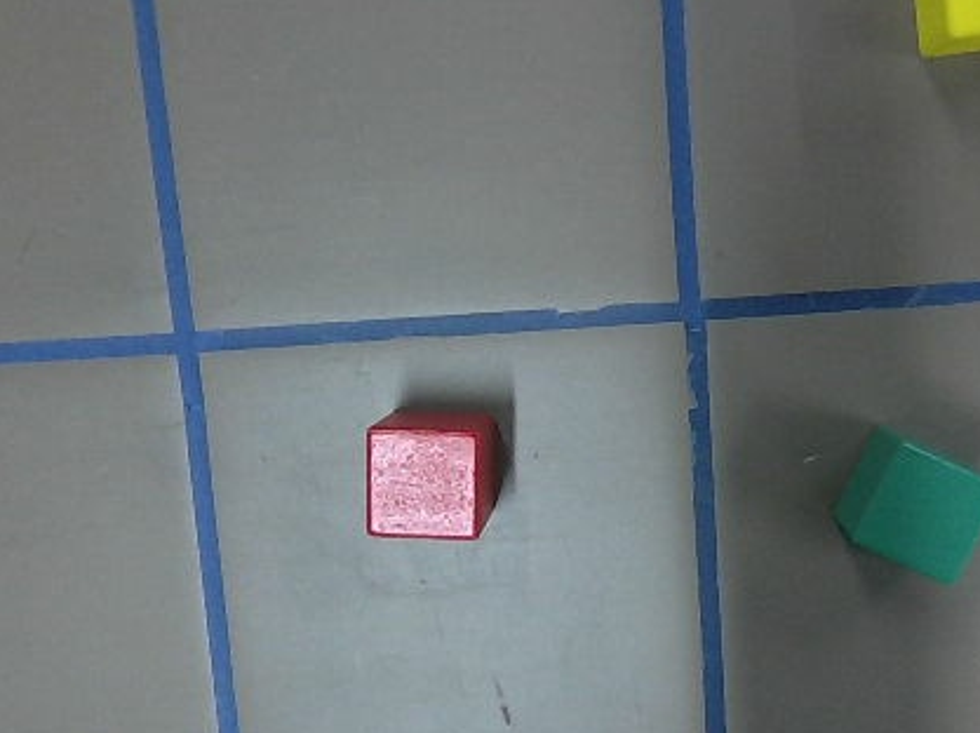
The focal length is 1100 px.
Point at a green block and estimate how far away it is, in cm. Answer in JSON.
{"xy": [913, 506], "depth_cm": 48.9}
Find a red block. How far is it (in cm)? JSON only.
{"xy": [433, 459], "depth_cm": 47.6}
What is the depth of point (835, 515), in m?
0.527
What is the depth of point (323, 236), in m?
0.512
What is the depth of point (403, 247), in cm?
51.2
